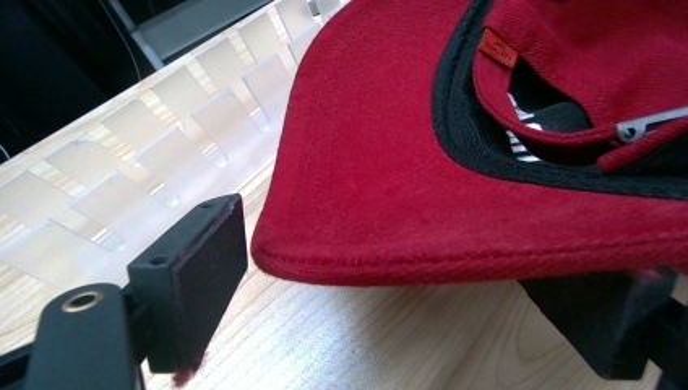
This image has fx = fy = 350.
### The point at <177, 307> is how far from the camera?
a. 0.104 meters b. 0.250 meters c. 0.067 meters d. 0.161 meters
c

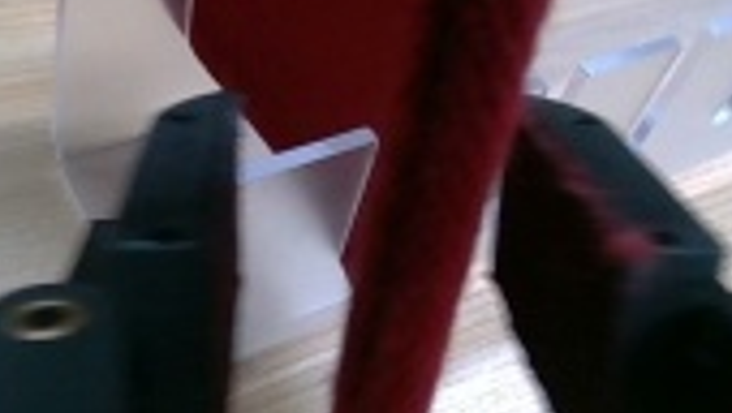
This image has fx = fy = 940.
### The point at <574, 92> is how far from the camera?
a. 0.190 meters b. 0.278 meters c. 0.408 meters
a

